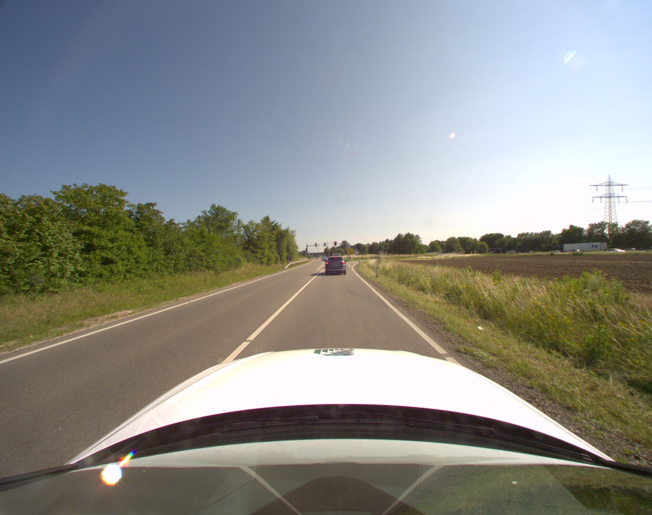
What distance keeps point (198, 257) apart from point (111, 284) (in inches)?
258

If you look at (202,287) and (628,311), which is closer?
(628,311)

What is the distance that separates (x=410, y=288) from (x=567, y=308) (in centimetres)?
612

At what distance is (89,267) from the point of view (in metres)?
9.20

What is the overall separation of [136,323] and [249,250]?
1045 inches

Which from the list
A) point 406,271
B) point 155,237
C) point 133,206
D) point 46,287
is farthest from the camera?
point 406,271

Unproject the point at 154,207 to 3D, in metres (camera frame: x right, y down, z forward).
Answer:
(-9.79, -2.67, 13.55)

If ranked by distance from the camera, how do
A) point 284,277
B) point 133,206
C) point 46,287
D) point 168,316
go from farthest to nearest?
point 284,277
point 133,206
point 46,287
point 168,316

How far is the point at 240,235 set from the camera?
95.3 feet

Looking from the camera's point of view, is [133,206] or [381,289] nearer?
[381,289]

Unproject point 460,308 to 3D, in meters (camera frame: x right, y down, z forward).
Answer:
(3.85, 1.53, 7.23)

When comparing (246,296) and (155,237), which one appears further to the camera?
(155,237)

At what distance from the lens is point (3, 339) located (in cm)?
492

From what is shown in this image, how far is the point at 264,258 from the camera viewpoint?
1298 inches

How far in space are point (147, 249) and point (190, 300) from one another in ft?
19.2

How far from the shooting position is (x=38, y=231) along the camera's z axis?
25.9 ft

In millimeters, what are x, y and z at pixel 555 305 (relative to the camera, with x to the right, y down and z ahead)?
(4779, 1043, 5194)

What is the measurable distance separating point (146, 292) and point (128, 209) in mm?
5050

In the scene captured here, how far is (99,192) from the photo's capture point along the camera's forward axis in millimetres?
10409

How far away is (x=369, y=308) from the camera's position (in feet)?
23.3

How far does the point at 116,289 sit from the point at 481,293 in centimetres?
1306

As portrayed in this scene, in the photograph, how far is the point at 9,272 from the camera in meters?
6.93

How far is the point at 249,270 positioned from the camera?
67.8 ft
